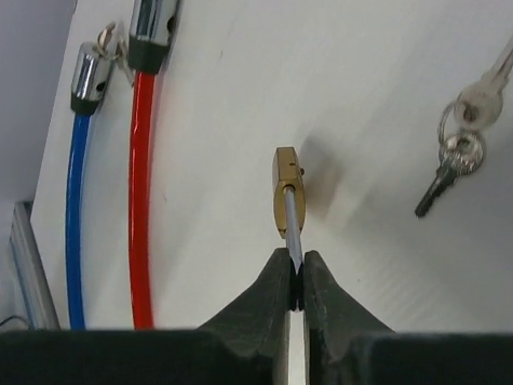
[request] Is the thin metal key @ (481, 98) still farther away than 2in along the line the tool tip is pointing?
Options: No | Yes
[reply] No
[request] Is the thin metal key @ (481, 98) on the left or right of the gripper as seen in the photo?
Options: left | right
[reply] right
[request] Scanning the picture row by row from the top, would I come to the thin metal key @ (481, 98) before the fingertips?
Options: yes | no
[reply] yes
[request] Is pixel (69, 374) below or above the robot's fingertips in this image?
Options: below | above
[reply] below
